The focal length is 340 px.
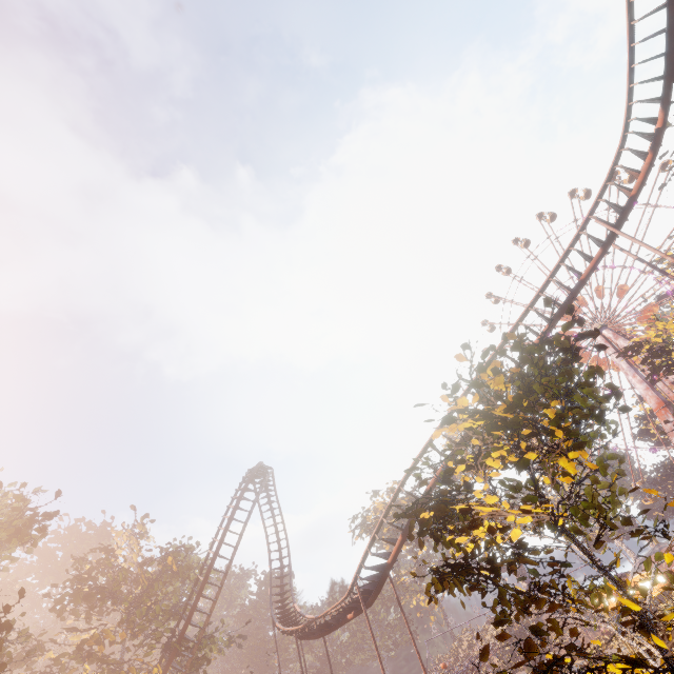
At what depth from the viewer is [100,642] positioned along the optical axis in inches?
926

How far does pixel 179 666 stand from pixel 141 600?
224 inches

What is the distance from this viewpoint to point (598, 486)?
6.39 meters

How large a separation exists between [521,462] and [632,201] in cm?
1851

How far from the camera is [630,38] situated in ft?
50.3

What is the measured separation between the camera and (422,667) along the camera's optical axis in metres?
17.1

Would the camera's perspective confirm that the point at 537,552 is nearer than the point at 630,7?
Yes

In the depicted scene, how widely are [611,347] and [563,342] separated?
5264 centimetres

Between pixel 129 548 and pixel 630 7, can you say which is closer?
pixel 630 7

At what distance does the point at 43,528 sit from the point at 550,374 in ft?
75.9

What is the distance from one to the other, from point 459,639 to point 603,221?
66416mm

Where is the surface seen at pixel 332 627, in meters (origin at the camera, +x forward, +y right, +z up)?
(23.23, -0.33, -20.00)

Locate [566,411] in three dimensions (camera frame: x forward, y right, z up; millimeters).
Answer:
(4941, 3359, -1089)

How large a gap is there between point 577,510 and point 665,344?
119ft

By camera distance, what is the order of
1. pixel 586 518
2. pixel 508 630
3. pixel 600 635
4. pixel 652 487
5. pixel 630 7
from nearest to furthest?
pixel 586 518
pixel 630 7
pixel 600 635
pixel 508 630
pixel 652 487

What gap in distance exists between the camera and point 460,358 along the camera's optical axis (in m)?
5.43

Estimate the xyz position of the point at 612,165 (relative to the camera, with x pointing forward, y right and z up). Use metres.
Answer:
(16.55, 13.52, 8.40)

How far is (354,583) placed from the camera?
19.2m

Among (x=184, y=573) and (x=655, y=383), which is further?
(x=655, y=383)

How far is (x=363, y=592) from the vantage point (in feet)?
64.8

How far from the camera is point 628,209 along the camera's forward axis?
53.5ft

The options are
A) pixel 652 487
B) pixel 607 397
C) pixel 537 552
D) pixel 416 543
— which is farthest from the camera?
pixel 652 487

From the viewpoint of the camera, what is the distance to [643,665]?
2.73m
